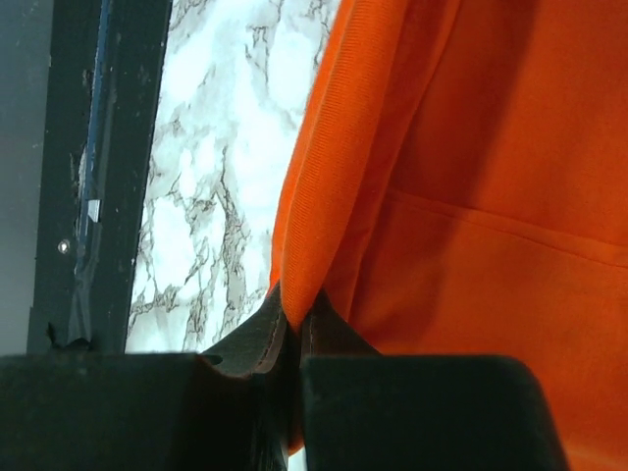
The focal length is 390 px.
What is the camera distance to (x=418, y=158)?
146mm

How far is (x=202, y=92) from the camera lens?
210mm

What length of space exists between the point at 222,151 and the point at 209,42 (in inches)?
2.33

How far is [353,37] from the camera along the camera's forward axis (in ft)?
0.335

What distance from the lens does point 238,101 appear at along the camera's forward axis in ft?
0.648

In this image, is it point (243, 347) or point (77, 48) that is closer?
point (243, 347)

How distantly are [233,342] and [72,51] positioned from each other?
284mm

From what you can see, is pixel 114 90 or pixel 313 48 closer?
pixel 313 48

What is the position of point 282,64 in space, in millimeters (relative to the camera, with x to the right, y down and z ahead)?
(-16, -82, 182)

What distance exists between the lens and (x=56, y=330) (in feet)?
1.010

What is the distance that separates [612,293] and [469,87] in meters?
0.083

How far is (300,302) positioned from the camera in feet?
0.359

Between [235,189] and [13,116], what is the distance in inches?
10.03

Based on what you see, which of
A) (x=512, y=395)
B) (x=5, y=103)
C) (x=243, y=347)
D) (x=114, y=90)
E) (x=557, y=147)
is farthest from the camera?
(x=5, y=103)

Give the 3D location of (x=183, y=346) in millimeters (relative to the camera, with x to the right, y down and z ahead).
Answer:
(-81, 66, 233)

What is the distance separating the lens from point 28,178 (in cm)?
31.4

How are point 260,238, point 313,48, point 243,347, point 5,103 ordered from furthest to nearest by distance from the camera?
point 5,103
point 260,238
point 313,48
point 243,347

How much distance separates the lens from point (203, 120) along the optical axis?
8.32 inches

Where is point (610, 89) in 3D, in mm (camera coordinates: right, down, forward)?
(91, -46, 118)

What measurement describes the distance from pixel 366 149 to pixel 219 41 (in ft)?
0.450

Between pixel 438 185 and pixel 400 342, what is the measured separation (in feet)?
0.207

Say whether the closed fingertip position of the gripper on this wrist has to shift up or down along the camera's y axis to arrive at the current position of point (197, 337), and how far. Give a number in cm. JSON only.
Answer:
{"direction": "down", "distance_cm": 3.9}

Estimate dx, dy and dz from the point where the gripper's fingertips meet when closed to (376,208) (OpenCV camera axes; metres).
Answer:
(0.029, -0.031, 0.002)

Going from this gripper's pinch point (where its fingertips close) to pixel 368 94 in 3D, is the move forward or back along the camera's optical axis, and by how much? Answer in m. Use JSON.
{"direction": "back", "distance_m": 0.045}

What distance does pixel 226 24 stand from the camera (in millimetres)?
198

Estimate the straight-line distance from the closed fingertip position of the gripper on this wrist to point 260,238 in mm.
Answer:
56

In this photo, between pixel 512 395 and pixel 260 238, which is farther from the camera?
pixel 260 238
